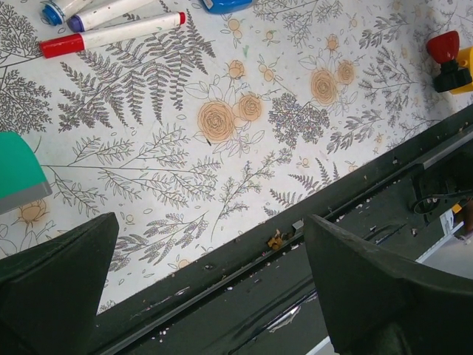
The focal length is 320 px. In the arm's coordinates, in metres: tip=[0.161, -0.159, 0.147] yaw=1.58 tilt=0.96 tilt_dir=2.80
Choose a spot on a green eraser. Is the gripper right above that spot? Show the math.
Green eraser: pixel (8, 183)
Where the gripper would land: (139, 203)
Offset right in the image ≈ -0.094 m
Offset up in the image ≈ 0.017 m
Image right, in the arm's axes = (cos(yaw), sin(yaw)) = (cos(1.58), sin(1.58)) = (-0.009, 1.000)
Image up, in the arm's axes = (-sin(yaw), cos(yaw)) = (-1.000, -0.009)
Move = offset right × image right + offset up × image up = -0.094 × (-0.009, 1.000) + 0.017 × (-1.000, -0.009) = (-0.016, -0.094) m
Goal = tip + move = (0.161, -0.159) + (-0.016, -0.094) = (0.145, -0.253) m
Distance to move = √((-0.016)² + (-0.094)²) = 0.095 m
Lined up (within 0.02 m)? 0.095 ≥ 0.02, so no
